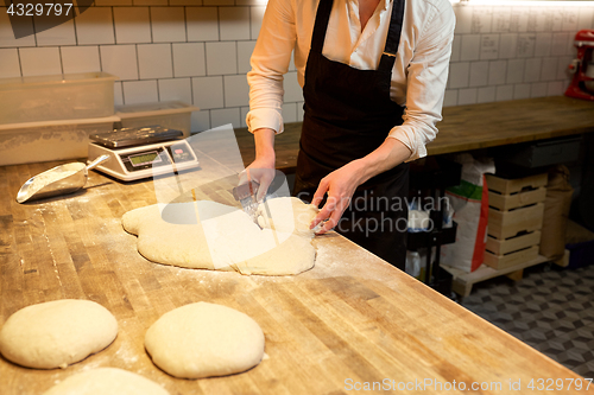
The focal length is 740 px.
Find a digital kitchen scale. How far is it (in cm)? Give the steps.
Position in the image: (143, 152)
Edges: (89, 151), (195, 154)
Size in pixels = sqrt((195 - 89)^2 + (154 - 151)^2) = 106 px
Actual size: about 29.7 cm
Depth = focal length * actual size / size in pixels = 740 * 29.7 / 106 = 207.3 cm
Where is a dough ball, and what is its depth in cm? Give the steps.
Position in the image: (204, 342)
Edges: (145, 342), (263, 342)
Size in pixels = 263 - 145 = 118 px
Actual size: about 20.2 cm
Depth = focal length * actual size / size in pixels = 740 * 20.2 / 118 = 126.7 cm
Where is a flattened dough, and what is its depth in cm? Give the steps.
Position in the image: (227, 235)
Edges: (125, 228), (310, 240)
Size in pixels = sqrt((310 - 125)^2 + (240 - 228)^2) = 185 px
Actual size: about 40.6 cm
Depth = focal length * actual size / size in pixels = 740 * 40.6 / 185 = 162.4 cm
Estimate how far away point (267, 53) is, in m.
1.969
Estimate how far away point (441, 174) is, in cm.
257.3
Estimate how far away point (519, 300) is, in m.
2.894
